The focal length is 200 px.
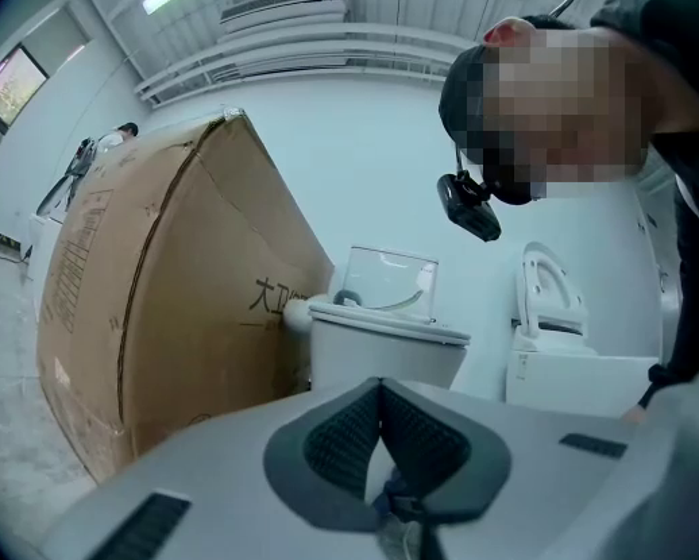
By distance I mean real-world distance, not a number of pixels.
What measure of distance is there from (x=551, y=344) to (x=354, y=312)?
86.9 centimetres

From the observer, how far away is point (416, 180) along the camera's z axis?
1110 millimetres

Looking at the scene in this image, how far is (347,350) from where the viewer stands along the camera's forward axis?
12.51 inches

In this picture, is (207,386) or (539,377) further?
(539,377)

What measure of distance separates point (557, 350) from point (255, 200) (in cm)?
107.4

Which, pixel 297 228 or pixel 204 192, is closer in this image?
pixel 204 192

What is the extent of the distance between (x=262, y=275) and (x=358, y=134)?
1.328 metres

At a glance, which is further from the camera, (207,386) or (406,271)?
(406,271)

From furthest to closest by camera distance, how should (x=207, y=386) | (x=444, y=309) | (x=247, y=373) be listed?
(x=444, y=309)
(x=247, y=373)
(x=207, y=386)

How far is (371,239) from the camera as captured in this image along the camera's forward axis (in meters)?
1.044

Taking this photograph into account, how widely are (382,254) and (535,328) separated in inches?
28.98

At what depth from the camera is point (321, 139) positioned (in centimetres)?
126.7

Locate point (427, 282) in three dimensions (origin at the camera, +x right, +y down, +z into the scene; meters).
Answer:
(0.295, 0.011, 0.740)

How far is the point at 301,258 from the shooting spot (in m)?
0.602

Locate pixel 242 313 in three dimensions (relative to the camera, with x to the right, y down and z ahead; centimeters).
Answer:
(-20.5, 6.4, 37.2)

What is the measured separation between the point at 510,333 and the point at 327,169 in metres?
1.424

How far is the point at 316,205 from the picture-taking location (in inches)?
44.48

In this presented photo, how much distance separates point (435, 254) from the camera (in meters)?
0.989

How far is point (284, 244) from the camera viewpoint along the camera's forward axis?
48.4 centimetres

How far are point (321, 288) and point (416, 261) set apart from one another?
0.398m

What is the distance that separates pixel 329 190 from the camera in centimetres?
114.6

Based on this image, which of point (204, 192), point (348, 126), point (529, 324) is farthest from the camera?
point (348, 126)

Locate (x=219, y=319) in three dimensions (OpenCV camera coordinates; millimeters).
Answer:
(-216, 64, 313)
